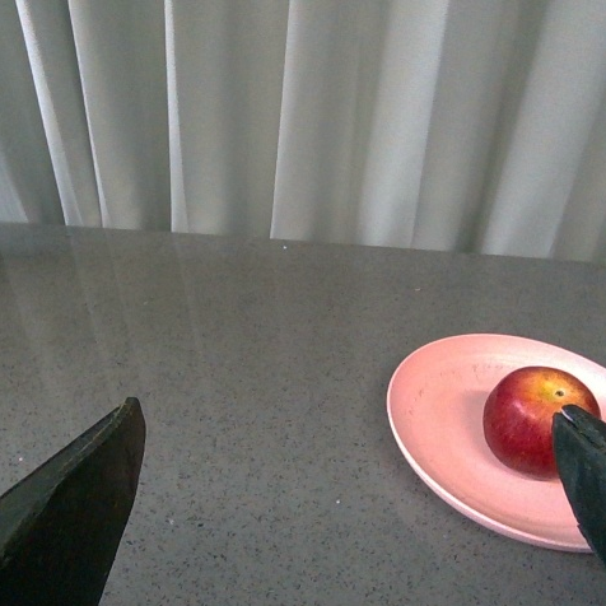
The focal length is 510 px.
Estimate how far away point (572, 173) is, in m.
0.641
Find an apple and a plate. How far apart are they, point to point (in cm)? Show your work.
Apple: pixel (522, 404), depth ≈ 36.0 cm
Plate: pixel (443, 381), depth ≈ 47.2 cm
Gap in the image plane ≈ 2.5 cm
Depth gap = 47.2 − 36.0 = 11.2 cm
Straight-line distance = √(gap in the image plane² + depth gap²) = √(2.5² + 11.2²) = 11.5 cm
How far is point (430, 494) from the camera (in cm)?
36.9
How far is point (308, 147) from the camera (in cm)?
66.4
